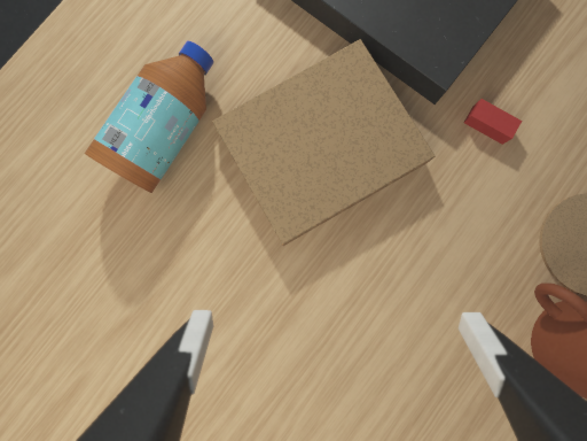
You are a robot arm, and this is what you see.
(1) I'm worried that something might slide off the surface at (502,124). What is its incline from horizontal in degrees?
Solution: 1
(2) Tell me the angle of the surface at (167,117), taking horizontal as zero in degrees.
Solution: 42
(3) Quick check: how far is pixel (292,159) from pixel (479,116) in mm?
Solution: 184
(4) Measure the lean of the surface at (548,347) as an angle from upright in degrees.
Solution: 0
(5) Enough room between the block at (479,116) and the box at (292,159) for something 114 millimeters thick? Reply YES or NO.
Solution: NO
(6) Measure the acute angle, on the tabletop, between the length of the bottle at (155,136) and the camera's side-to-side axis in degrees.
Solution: 59
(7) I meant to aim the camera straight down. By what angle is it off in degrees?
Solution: 7
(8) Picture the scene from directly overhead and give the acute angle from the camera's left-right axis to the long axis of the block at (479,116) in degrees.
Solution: 31
